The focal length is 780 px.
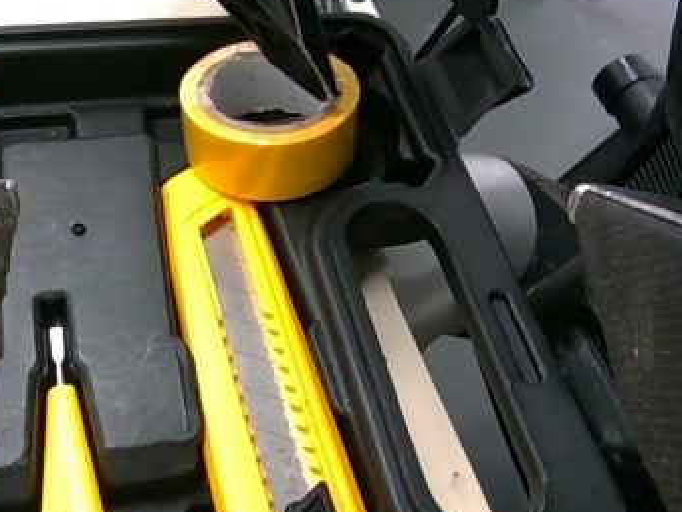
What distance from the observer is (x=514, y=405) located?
0.189 meters

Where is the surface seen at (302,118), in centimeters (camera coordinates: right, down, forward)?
(-1.1, -3.9, 22.0)

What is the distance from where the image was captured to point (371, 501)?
6.72 inches

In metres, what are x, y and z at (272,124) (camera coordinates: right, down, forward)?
(-0.020, -0.038, 0.221)

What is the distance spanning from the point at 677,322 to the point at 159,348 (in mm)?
124

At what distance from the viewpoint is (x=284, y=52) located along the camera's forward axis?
0.209 meters

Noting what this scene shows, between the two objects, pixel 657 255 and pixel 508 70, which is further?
pixel 508 70

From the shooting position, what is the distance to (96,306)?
0.184m

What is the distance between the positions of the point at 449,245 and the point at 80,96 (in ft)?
0.405

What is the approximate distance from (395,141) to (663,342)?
0.537 ft

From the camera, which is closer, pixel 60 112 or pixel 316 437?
pixel 316 437

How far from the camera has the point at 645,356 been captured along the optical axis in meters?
0.088

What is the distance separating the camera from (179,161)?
0.746 ft

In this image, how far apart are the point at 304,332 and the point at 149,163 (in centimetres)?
6.7

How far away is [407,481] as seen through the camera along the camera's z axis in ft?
0.559

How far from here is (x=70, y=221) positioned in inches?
7.82

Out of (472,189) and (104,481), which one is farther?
(472,189)

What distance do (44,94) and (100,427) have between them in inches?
4.72

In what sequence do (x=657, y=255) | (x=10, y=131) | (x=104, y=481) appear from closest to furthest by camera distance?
(x=657, y=255), (x=104, y=481), (x=10, y=131)

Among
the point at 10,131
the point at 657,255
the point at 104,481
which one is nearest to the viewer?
the point at 657,255

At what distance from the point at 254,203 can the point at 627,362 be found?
5.50 inches

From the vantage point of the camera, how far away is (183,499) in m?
0.164

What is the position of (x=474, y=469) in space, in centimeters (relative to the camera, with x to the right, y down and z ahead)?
(3.1, 5.0, 18.9)
